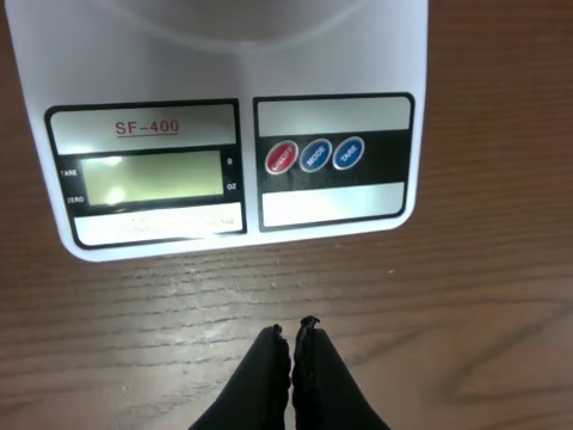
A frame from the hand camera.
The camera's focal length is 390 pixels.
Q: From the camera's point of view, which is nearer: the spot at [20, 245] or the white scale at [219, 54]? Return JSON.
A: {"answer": "white scale at [219, 54]"}
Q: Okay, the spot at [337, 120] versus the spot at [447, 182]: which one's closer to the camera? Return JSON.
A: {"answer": "spot at [337, 120]"}
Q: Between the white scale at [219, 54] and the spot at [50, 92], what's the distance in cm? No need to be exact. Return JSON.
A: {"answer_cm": 6}
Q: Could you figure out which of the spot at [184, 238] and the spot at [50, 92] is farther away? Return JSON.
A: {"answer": "spot at [184, 238]"}
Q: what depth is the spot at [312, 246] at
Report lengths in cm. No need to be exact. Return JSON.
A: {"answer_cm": 19}
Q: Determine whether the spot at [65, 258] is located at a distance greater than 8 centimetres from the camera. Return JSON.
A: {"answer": true}
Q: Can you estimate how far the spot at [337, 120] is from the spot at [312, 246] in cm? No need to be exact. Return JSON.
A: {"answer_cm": 6}
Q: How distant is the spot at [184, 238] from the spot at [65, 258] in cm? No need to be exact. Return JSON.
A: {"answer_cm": 5}
